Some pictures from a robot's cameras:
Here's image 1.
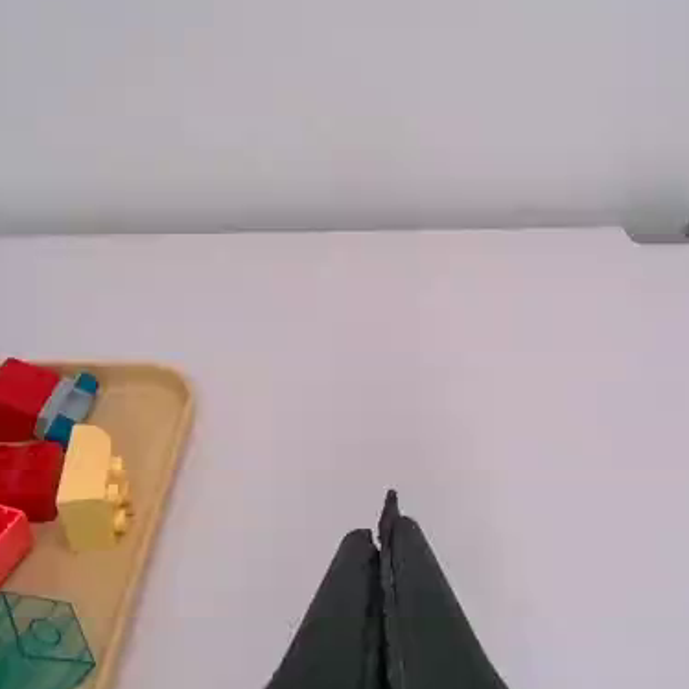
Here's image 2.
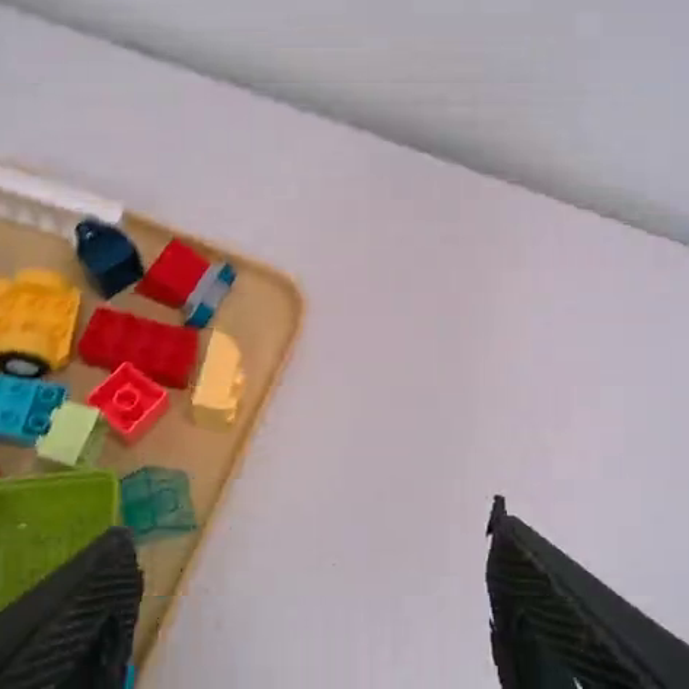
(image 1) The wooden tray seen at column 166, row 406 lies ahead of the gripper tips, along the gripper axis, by 25.6 centimetres.
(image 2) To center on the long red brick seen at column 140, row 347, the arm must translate left.
